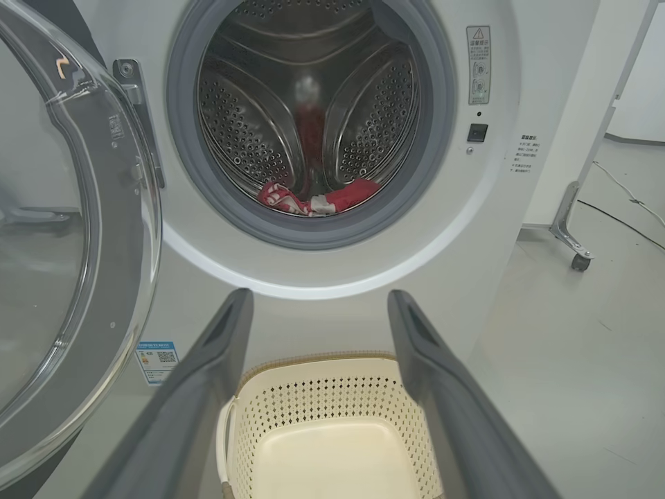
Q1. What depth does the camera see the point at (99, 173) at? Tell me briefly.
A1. Along the camera's viewing axis, the point at (99, 173) is 26.2 cm out.

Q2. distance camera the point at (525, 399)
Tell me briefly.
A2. The z-distance from the camera to the point at (525, 399) is 61.9 cm.

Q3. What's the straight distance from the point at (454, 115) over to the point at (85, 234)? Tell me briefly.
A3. As the crow flies, the point at (454, 115) to the point at (85, 234) is 38.8 cm.

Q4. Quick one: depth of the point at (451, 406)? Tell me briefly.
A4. Relative to the camera, the point at (451, 406) sits at a depth of 6.1 cm.

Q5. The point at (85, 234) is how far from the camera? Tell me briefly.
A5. From the lens, the point at (85, 234) is about 27.2 cm away.

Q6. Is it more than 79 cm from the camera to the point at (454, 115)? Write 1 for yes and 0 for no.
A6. 0

